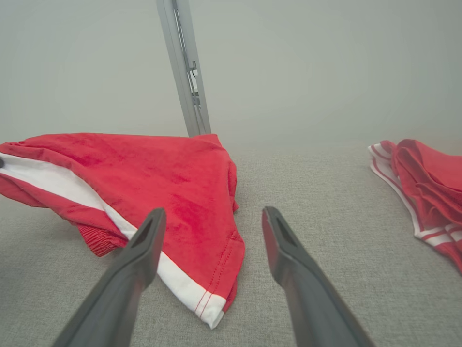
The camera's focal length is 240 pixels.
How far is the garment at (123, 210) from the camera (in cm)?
26.3
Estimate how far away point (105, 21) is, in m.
0.60
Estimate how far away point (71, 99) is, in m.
0.73
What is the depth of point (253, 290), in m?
0.18
